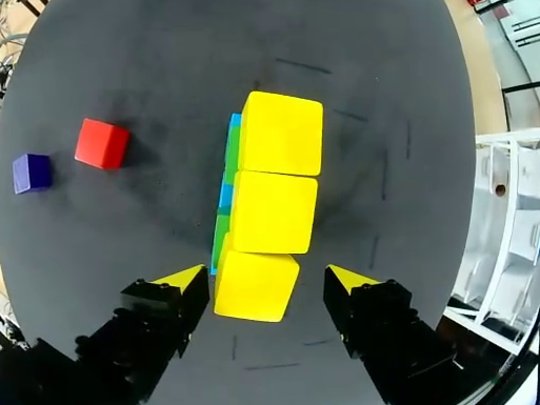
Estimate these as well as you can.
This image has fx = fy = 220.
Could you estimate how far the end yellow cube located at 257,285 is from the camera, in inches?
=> 3.4
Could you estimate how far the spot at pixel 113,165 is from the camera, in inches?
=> 5.2
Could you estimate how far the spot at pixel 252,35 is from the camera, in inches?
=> 5.9
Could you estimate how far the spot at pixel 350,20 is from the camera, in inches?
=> 6.5
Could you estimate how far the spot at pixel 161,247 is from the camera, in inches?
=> 6.2
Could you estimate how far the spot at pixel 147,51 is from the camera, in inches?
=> 5.3
